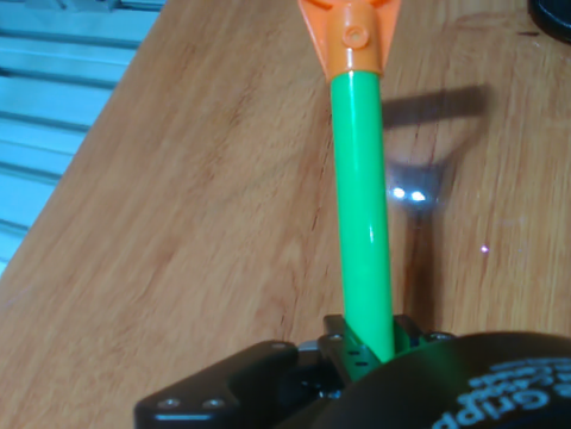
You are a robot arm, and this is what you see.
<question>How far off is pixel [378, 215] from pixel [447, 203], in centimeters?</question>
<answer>15.8 cm</answer>
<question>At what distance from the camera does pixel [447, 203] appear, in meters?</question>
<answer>0.313 m</answer>
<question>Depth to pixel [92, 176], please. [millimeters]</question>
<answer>385 mm</answer>
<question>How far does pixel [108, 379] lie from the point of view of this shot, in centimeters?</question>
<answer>30.2 cm</answer>
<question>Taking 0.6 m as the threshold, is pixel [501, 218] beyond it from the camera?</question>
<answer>no</answer>
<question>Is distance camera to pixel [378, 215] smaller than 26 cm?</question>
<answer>yes</answer>
